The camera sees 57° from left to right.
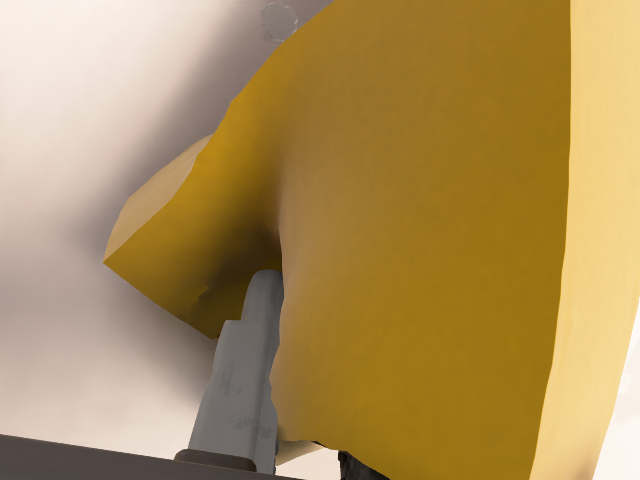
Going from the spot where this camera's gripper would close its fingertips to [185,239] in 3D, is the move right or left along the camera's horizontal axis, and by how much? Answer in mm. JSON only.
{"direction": "left", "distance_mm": 30}

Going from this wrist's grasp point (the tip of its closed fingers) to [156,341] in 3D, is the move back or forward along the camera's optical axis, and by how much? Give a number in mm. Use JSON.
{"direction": "forward", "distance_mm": 19}

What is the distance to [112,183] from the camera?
16.4cm

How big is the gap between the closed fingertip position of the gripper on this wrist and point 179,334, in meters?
0.046

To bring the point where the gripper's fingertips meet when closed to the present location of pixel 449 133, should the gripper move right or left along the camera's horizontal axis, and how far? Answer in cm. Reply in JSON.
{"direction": "right", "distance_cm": 2.2}

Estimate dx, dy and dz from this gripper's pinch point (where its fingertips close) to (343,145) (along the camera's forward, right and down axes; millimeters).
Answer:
(-53, 6, -37)

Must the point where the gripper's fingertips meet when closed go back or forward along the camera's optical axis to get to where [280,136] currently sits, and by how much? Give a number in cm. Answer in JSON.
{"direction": "back", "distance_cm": 3.5}

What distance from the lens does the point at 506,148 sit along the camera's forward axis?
8.4cm

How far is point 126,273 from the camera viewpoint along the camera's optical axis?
0.467 feet

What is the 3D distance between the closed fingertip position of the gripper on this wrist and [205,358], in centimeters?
4.4

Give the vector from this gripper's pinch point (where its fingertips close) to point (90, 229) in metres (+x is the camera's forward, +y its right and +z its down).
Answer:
(0.005, -0.064, -0.022)

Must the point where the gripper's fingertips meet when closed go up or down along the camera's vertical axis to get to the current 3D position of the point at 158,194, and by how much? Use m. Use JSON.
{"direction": "up", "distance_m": 0.031}

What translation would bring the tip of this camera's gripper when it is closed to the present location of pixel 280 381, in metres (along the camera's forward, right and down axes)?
(-0.059, -0.005, 0.006)

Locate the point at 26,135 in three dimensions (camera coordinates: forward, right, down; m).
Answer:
(0.159, -0.080, -0.028)

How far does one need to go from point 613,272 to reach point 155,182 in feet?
0.368

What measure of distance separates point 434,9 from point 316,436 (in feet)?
0.239

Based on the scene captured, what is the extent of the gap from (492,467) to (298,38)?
89 mm

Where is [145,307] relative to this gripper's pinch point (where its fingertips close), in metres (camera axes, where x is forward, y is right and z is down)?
(0.014, -0.051, 0.001)

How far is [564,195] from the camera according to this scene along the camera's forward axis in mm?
77

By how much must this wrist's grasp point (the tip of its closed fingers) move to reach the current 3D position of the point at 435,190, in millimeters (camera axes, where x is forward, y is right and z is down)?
(-72, 20, -27)
